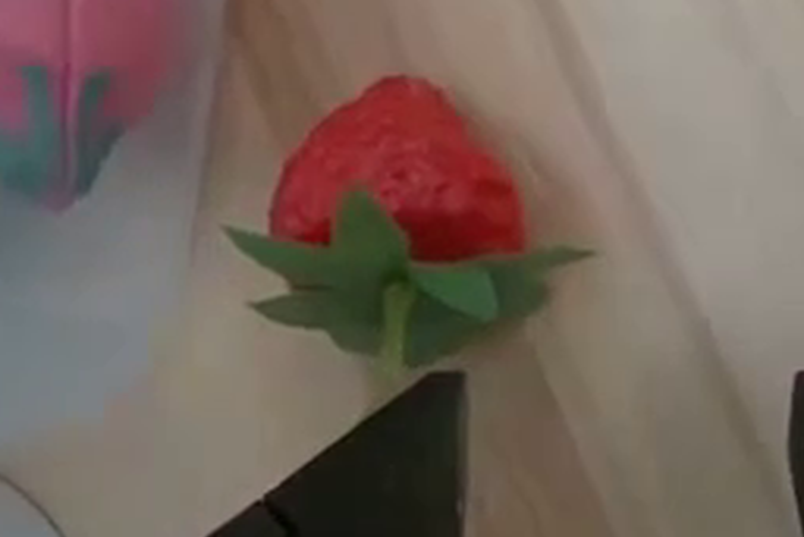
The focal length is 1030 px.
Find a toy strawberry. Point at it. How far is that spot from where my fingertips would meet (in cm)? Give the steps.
Where the fingertips would meet: at (647, 409), depth ≈ 10.9 cm
Toy strawberry: at (400, 249), depth ≈ 12.4 cm
Forward = object depth − fingertip depth = 12.4 − 10.9 = 1.5 cm
Right of the fingertips ≈ -2.8 cm
Down from the fingertips ≈ -1.7 cm
Straight-line distance = √(forward² + right² + down²) = √(1.5² + (-2.8)² + (-1.7)²) = 3.6 cm
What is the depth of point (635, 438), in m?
0.138
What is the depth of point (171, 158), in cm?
16.6
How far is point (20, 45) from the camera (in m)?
0.132
